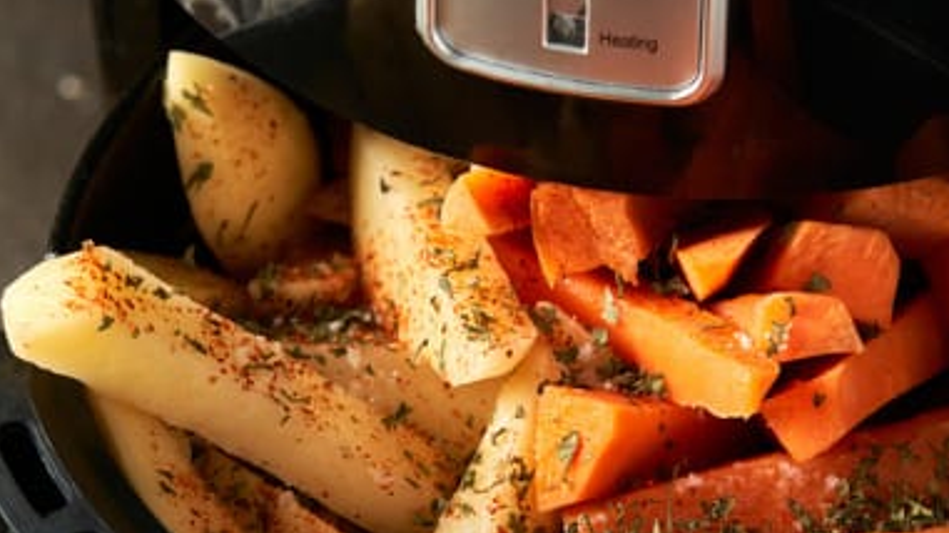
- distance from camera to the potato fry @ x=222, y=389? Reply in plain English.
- Approximately 66.3 cm.
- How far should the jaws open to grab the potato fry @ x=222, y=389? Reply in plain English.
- Approximately 1.8 cm.
